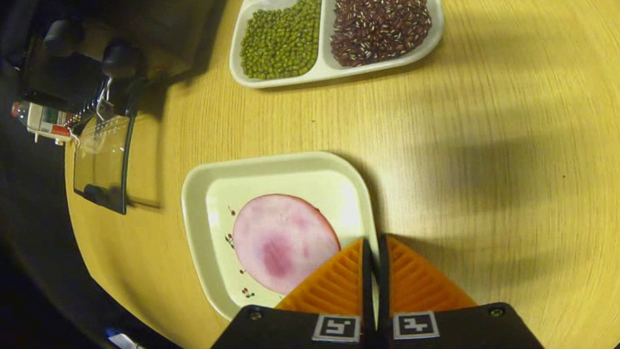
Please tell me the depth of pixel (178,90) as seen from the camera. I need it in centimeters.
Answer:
22.8 centimeters
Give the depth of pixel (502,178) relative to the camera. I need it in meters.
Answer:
0.110 meters
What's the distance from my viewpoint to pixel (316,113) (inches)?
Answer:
6.2 inches
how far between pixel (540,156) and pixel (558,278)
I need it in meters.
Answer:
0.089 meters
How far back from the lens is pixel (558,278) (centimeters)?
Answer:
9.1 centimeters
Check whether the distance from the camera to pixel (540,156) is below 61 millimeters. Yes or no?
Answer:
no
